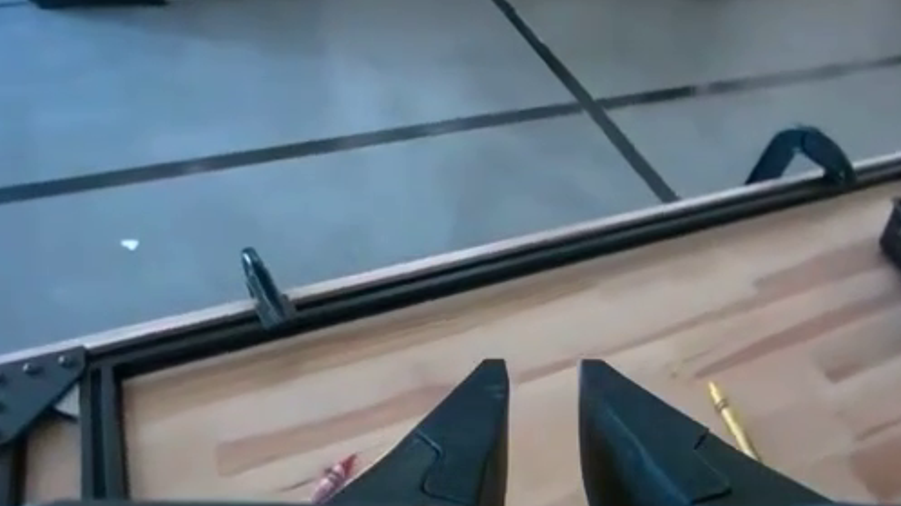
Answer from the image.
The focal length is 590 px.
Operator: How far do I shift left or right to line up with the black frame rail? Answer in a sentence.
Robot: With respect to the gripper tips, the lateral displacement of the black frame rail is 30.9 centimeters to the left.
Operator: how far forward must the claw go to be level with the black frame rail
Answer in a sentence.
Robot: The forward distance from the fingertips along the approach axis to the black frame rail is 22.8 centimeters.
